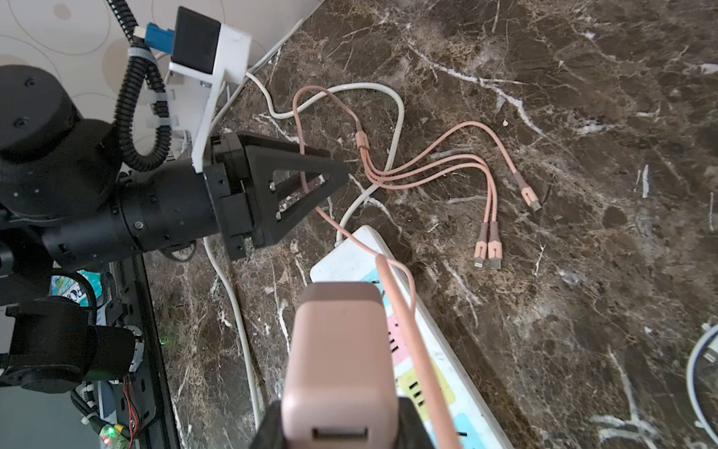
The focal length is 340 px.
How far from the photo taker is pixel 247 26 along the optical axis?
563 mm

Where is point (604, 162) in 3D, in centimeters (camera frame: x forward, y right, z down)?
(29.5, 20.3, -4.8)

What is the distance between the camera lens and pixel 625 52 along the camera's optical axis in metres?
0.32

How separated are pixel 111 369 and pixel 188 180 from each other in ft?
1.09

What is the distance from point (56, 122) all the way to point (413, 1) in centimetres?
42.7

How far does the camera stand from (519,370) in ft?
0.90

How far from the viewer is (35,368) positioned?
0.33 meters

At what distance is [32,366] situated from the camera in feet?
1.06

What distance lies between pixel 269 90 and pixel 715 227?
50.8cm

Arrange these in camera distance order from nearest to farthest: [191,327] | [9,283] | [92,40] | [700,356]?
[9,283]
[700,356]
[191,327]
[92,40]

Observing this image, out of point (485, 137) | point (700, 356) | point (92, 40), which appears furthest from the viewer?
point (92, 40)

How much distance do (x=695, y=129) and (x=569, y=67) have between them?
10.8 centimetres

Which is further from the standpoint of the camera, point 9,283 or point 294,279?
point 294,279

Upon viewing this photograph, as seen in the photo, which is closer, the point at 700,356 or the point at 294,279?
the point at 700,356

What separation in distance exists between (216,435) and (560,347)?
0.35 metres

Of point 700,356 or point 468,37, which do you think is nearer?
point 700,356

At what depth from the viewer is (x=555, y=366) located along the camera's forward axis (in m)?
0.27

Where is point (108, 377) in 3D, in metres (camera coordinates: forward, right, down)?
(0.412, -0.312, 0.177)

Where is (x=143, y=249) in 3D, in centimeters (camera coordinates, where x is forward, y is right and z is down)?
(22.6, -14.7, 1.6)

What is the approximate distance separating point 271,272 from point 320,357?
0.34 m

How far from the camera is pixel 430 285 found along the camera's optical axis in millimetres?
324

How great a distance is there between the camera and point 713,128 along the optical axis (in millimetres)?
271

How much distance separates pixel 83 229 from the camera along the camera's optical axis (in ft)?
0.66
